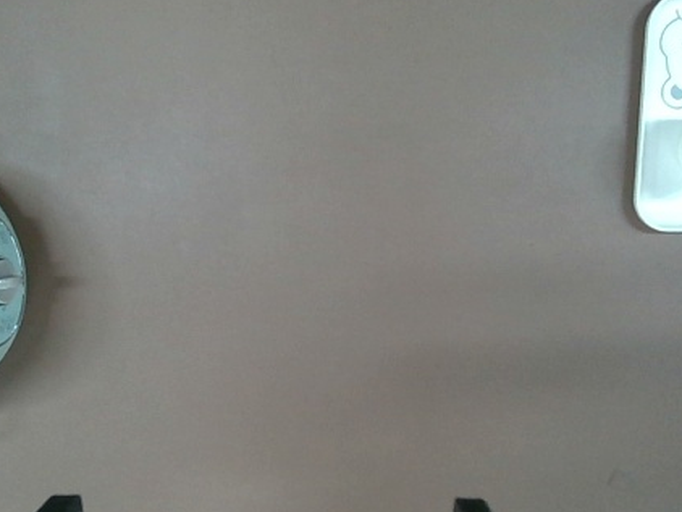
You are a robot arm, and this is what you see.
Query: Find the distance between the surface at [593, 369] and the camera. Roughly is fine.
Result: 64 cm
Query: Depth reading at the surface at [71, 480]? Roughly is fine.
Result: 63 cm
Query: Give the depth of the surface at [217, 201] relative to the camera. Roughly is fine.
Result: 61 cm
Query: Distance of the surface at [461, 440] from the lens? Roughly is fine.
Result: 64 cm
Query: If I'm looking through this camera, how far away is the surface at [563, 417]? Roughly is fine.
Result: 64 cm
